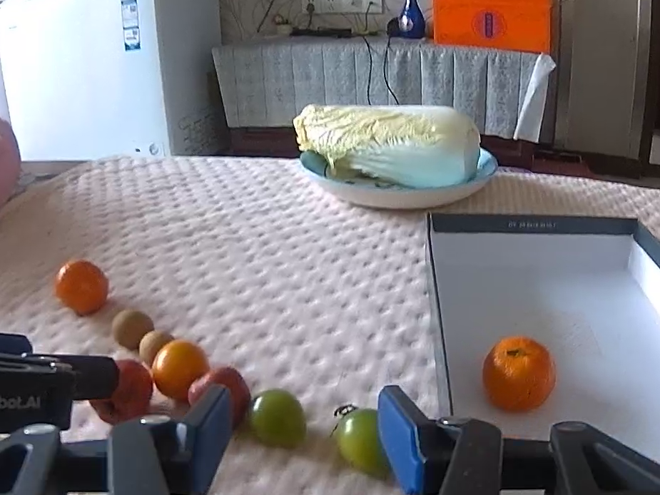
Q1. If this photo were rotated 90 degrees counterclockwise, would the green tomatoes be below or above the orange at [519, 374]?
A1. Below

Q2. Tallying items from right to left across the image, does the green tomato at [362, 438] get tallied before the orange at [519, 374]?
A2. No

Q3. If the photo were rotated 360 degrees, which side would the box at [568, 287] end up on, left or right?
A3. Right

